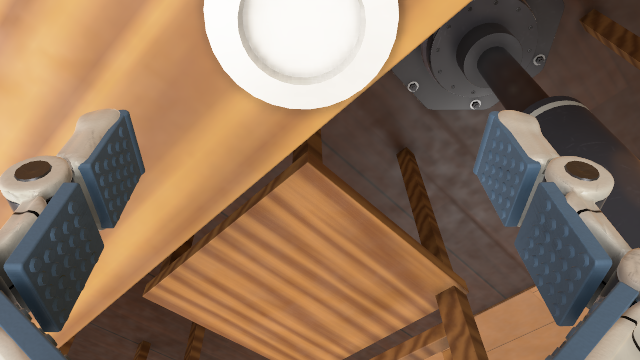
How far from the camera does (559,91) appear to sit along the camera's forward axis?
111.3cm

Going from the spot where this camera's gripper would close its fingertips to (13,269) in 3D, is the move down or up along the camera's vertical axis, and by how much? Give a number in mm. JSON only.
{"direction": "down", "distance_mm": 29}

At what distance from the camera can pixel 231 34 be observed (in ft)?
0.78

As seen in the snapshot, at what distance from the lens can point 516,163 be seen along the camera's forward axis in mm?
117

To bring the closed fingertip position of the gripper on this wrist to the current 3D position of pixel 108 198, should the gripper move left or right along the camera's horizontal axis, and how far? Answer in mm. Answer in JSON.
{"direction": "left", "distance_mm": 54}

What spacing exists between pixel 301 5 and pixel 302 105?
0.190 ft

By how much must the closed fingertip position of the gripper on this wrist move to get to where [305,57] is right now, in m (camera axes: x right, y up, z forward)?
(-0.005, 0.057, 0.114)

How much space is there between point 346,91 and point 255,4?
7.0 centimetres

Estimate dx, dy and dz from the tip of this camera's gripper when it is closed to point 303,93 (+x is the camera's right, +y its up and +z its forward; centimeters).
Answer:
(-0.7, 3.8, 12.2)

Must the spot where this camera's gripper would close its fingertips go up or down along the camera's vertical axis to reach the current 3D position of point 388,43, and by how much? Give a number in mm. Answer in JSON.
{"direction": "up", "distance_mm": 63}

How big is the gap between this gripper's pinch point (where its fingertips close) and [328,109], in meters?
0.14

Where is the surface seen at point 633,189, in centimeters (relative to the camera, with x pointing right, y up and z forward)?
(33.9, -1.0, 48.2)

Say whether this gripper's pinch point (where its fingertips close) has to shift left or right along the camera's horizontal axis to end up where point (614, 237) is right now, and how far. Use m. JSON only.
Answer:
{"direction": "right", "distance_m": 0.065}

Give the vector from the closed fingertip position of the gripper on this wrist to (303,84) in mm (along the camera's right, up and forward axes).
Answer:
(-7, 43, 118)

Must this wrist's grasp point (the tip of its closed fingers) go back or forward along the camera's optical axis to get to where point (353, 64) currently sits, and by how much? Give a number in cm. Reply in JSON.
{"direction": "forward", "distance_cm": 11.1}

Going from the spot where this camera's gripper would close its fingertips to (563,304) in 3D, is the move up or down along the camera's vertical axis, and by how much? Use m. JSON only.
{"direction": "down", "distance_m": 0.040}

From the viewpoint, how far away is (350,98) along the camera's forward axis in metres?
0.27

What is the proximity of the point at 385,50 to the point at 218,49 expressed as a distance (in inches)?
3.65

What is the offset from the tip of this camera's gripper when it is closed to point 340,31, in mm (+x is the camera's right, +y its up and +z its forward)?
(14, 69, 105)

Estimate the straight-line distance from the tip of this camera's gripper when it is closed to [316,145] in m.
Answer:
0.61
